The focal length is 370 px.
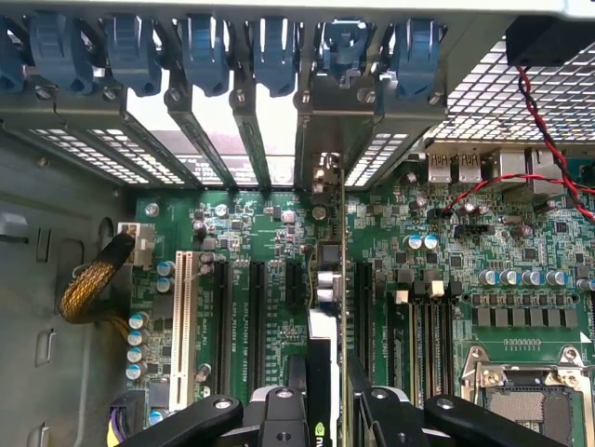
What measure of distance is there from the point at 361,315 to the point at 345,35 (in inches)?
6.05

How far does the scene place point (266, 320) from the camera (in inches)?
8.43

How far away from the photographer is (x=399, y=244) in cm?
22.1

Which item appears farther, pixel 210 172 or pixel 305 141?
pixel 210 172

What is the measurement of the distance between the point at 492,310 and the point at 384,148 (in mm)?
133

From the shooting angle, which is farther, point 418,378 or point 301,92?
point 418,378

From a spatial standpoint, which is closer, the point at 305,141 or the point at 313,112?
the point at 313,112

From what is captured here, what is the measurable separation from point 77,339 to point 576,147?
28.0cm

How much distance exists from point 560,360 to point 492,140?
13.7cm

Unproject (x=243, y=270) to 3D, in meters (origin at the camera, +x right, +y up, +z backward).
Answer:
(-0.032, -0.025, -0.218)

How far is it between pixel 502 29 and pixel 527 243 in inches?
6.38

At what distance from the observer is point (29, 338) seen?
14.4 centimetres

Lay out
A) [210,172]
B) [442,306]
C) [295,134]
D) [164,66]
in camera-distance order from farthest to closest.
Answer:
[442,306] > [210,172] > [295,134] > [164,66]

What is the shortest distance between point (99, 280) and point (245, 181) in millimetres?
93

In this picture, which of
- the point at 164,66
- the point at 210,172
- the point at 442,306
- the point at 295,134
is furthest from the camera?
the point at 442,306

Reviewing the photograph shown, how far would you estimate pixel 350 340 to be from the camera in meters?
0.212

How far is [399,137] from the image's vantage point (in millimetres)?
132

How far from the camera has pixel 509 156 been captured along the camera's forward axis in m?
0.199

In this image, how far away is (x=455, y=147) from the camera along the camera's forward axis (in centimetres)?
20.0

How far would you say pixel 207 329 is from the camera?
21.3 cm

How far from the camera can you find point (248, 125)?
0.125 m

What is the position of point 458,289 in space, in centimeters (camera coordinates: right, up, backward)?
(9.1, -3.4, -20.4)

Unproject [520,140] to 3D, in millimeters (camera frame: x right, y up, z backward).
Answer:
(117, 46, -189)
